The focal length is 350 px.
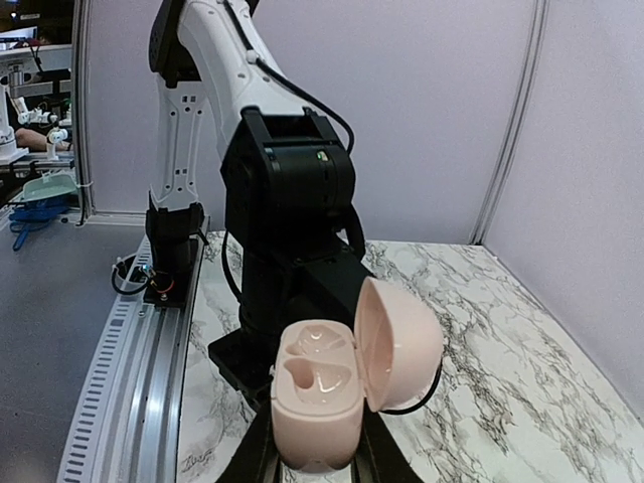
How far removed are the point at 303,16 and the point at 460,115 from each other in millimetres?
437

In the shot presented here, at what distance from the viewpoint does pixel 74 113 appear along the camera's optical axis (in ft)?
1.880

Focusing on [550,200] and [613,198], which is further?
[550,200]

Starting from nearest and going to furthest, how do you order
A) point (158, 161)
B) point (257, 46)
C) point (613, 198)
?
point (257, 46)
point (158, 161)
point (613, 198)

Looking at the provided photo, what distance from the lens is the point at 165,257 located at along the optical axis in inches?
20.57

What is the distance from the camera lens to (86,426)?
289 mm

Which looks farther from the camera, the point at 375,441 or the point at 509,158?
the point at 509,158

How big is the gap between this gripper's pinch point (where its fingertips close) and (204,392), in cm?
33.4

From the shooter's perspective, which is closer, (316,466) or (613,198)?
(316,466)

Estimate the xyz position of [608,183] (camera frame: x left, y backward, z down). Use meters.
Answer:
(-0.595, -0.516, -0.112)

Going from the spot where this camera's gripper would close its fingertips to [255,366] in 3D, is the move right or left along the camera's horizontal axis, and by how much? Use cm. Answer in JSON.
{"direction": "left", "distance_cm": 5.1}

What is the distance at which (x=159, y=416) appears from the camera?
33.1 centimetres

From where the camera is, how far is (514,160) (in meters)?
0.800

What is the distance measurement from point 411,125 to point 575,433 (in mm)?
697

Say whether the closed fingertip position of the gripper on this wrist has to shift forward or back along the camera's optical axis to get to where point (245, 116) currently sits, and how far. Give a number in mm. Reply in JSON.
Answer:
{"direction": "forward", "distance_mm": 110}

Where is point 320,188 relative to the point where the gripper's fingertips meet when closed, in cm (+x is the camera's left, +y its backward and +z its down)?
(-0.3, -12.0, -8.3)

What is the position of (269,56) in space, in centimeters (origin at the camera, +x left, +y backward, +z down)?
(3.6, -25.4, -14.8)

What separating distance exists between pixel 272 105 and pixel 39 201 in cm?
72.9

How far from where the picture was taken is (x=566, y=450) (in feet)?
1.071

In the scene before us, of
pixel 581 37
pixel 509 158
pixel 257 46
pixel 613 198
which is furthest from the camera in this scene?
pixel 509 158

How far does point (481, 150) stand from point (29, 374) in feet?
3.387

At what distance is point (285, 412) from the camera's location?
0.208 feet

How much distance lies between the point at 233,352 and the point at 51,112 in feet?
3.722

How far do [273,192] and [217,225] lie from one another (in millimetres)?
631

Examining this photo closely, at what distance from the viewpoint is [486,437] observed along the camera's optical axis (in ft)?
1.164

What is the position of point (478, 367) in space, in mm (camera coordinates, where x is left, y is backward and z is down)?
(-255, -468, 198)

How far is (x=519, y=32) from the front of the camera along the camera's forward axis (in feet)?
2.203
